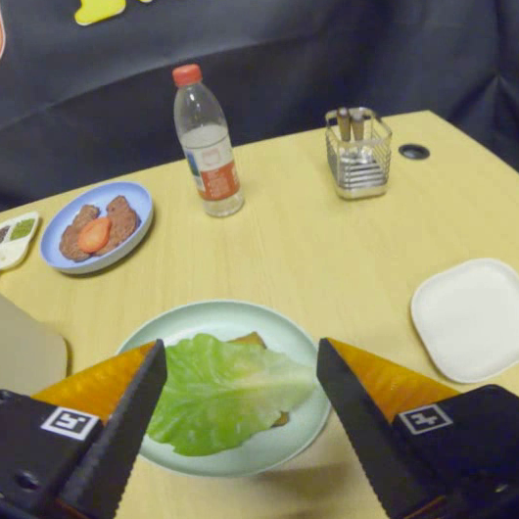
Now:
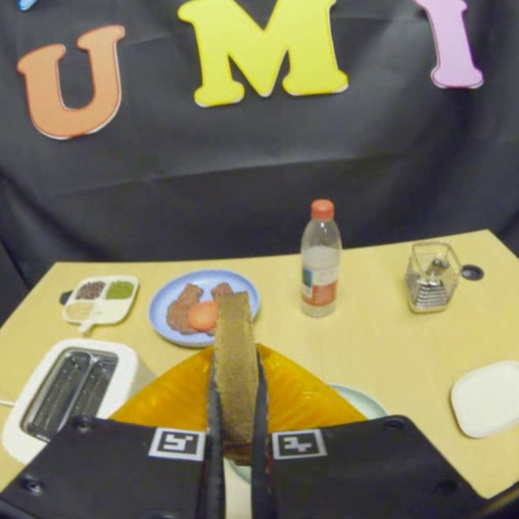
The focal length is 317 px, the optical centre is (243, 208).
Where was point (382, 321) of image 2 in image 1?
[304, 215]
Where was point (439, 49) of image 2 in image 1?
out of view
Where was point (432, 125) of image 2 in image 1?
[342, 7]
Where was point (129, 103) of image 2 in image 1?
[13, 41]
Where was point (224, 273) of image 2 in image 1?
[120, 186]
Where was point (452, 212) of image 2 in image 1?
[387, 100]
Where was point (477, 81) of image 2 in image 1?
out of view
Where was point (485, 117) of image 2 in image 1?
[407, 5]
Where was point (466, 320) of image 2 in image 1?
[415, 206]
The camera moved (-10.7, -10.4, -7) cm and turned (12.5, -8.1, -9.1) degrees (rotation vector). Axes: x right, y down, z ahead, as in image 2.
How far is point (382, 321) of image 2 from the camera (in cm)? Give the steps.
Match in image 1: (304, 215)
Lens distortion: too large to triangulate
Depth ≈ 47.9 cm
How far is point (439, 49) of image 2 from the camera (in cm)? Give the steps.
Match in image 1: out of view, so can't triangulate
Depth ≈ 57.7 cm
